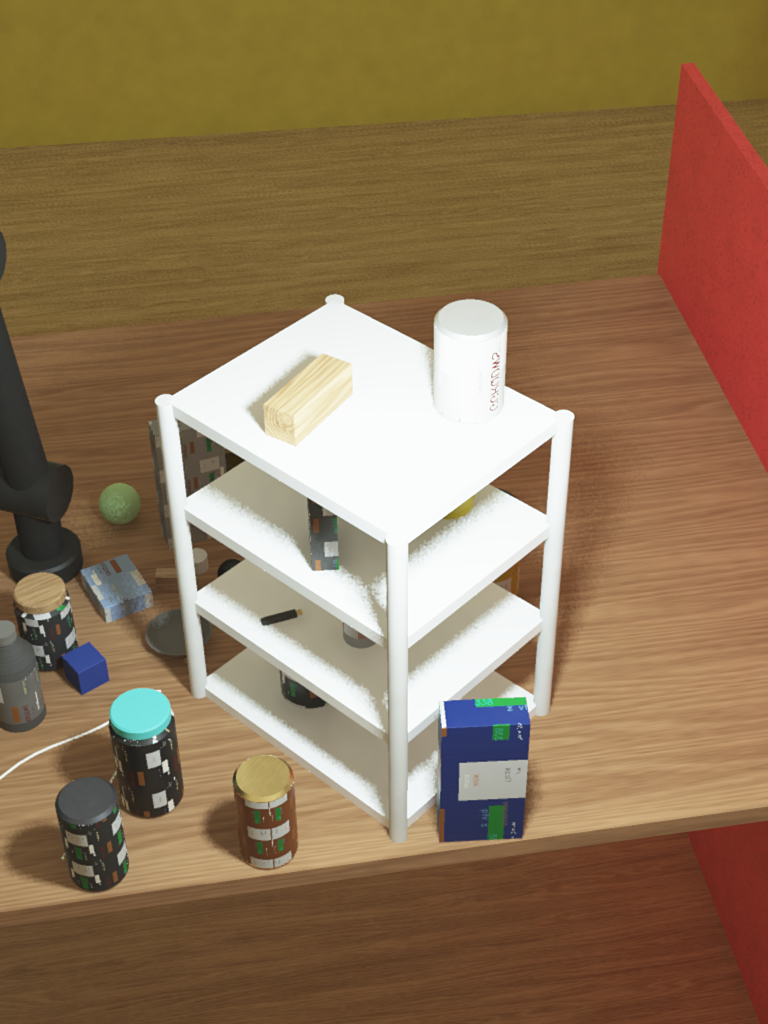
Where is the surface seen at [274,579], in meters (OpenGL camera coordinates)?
(-0.130, -0.080, -1.945)

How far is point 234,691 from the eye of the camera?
200.4cm

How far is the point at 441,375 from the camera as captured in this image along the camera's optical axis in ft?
5.482

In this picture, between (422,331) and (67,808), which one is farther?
(422,331)

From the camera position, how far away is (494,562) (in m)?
1.750

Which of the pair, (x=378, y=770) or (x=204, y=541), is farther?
(x=204, y=541)

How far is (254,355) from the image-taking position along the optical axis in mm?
1796

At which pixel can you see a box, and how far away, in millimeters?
[322, 537], 1711 millimeters

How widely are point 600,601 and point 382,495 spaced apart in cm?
61.6

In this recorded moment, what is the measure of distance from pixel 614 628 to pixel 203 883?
633mm

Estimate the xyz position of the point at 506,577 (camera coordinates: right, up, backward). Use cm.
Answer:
(15.6, -8.4, -209.2)

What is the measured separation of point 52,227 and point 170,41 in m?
0.684

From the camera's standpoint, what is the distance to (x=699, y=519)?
2265mm

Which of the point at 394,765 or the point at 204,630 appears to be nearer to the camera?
the point at 394,765

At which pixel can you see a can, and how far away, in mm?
(469, 361), 1642 mm

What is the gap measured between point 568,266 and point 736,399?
2031mm

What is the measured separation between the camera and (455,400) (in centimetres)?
167.7

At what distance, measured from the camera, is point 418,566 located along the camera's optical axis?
174.6cm

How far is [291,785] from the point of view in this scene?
5.770 ft
